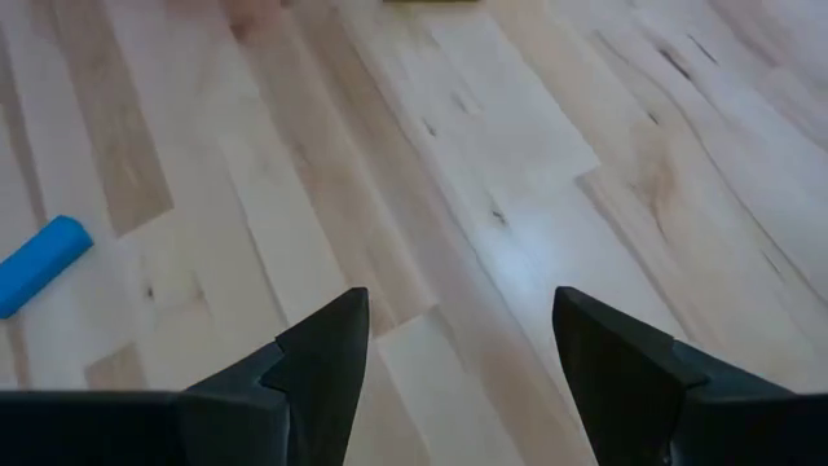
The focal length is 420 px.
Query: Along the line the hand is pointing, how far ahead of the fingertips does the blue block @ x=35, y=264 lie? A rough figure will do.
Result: 154 millimeters.
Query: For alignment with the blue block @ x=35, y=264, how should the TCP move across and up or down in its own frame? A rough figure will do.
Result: 264 millimeters left, 59 millimeters down.
